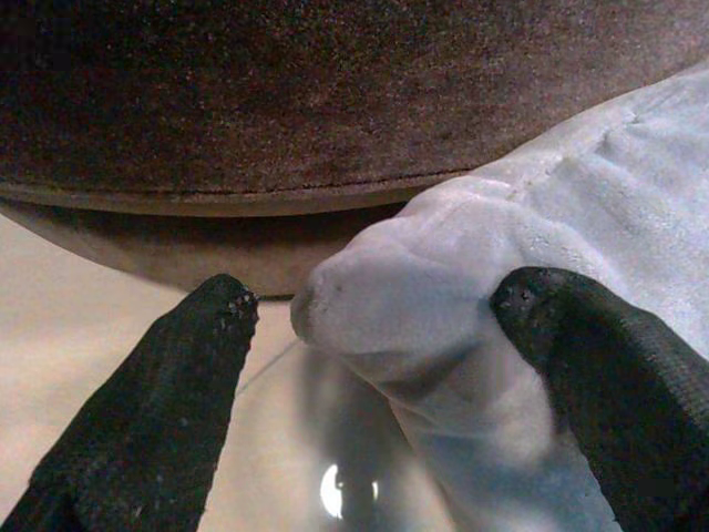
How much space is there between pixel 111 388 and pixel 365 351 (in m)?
0.05

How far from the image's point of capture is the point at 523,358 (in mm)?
98

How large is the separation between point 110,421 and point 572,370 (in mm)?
79

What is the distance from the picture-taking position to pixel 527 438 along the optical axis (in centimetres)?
9.6

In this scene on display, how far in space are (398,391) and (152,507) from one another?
0.06 metres

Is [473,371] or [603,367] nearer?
[603,367]

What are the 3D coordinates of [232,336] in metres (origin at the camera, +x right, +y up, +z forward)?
(-0.026, -0.015, 0.092)

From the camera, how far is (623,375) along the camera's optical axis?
71 millimetres

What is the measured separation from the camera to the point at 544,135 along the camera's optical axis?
0.448ft

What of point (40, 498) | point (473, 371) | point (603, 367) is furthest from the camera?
point (473, 371)

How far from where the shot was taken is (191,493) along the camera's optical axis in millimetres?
71

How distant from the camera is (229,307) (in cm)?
9.2

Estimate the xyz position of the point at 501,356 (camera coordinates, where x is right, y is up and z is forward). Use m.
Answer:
(0.033, -0.021, 0.101)

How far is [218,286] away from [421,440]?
0.06 meters

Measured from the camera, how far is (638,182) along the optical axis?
0.387 feet

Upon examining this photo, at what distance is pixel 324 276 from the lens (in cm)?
10.6

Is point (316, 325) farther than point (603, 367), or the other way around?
point (316, 325)

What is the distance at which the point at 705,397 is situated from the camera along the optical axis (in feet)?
0.20

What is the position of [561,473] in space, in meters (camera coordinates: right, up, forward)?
(0.044, -0.045, 0.094)

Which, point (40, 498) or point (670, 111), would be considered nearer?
point (40, 498)

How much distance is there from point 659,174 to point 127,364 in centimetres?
13.4

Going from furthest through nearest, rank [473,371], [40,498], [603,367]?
[473,371] → [603,367] → [40,498]
